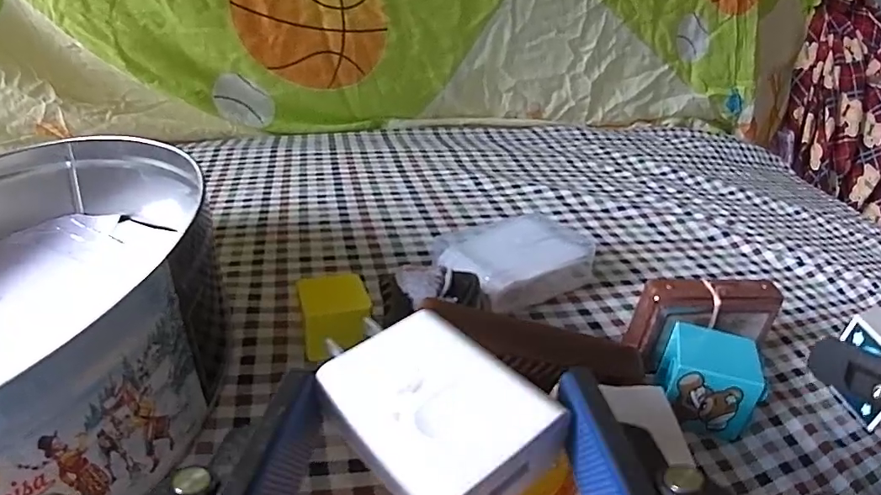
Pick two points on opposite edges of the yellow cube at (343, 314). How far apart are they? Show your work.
Real size ~ 2.8 cm
Opposite edges: (303, 320), (371, 310)
Size in pixels = sqrt((371 - 303)**2 + (320 - 310)**2) = 69 px
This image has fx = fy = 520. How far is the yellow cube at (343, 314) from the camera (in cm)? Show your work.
Depth = focal length * real size / size in pixels = 520 * 2.8 / 69 = 21.1 cm
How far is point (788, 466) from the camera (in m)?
0.159
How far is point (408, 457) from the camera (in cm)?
9.5
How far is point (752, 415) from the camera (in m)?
0.186
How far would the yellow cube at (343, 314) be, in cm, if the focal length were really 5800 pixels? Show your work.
Depth = focal length * real size / size in pixels = 5800 * 2.8 / 69 = 235.4 cm
